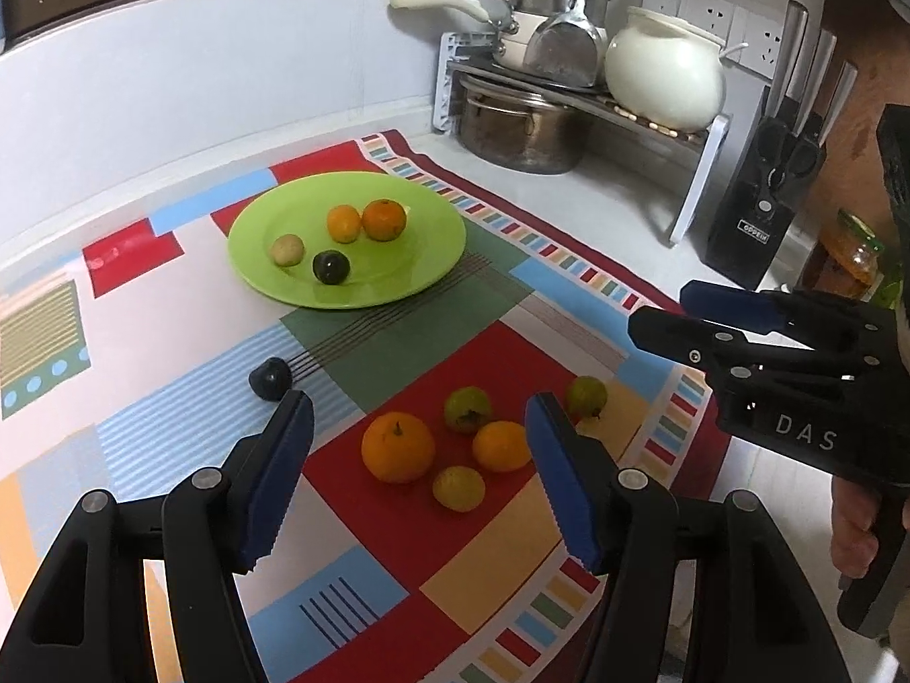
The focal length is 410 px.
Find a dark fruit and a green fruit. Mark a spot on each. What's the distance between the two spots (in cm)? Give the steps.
Dark fruit: pixel (273, 377), depth ≈ 24.1 cm
Green fruit: pixel (466, 408), depth ≈ 23.4 cm
Offset across the image ≈ 11.9 cm
Depth offset = 24.1 - 23.4 = 0.7 cm
Distance = sqrt(offset across the image^2 + depth offset^2) = sqrt(11.9^2 + 0.7^2) = 11.9 cm
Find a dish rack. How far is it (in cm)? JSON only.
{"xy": [463, 52], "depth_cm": 53.9}
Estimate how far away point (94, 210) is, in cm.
33.5
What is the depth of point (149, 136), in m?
0.35
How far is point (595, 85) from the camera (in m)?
0.45
